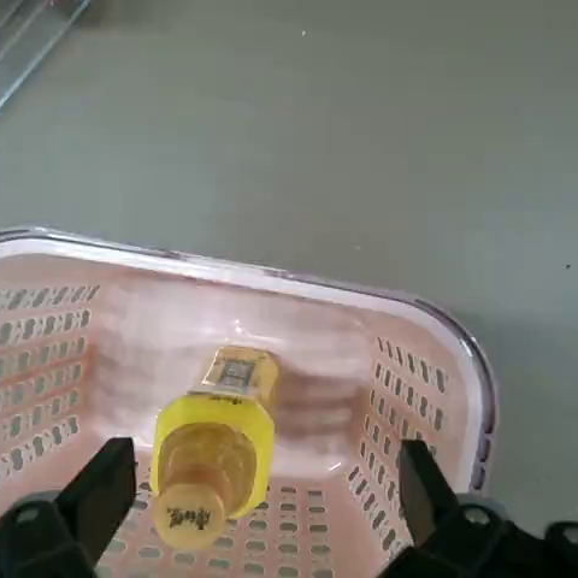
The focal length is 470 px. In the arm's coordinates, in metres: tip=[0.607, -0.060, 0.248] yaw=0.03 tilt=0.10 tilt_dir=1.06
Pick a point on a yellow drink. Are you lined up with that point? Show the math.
Yellow drink: pixel (207, 453)
Going straight down, the gripper lands at: (275, 342)
Error right in the picture: about -0.029 m
Error up in the picture: about -0.022 m
Picture right, in the arm's axes = (cos(yaw), sin(yaw)) = (cos(0.03), sin(0.03)) = (1.000, 0.030)
Picture up, in the arm's axes = (-sin(yaw), cos(yaw)) = (-0.030, 1.000)
Move = error right * picture right + error up * picture up = -0.029 * (1.000, 0.030) + (-0.022) * (-0.030, 1.000) = (-0.028, -0.023) m
Target = tip + move = (0.607, -0.060) + (-0.028, -0.023) = (0.579, -0.083) m
Distance to move = sqrt((-0.028)^2 + (-0.023)^2) = 0.036 m
Lined up (within 0.02 m)? 0.036 >= 0.02, so no
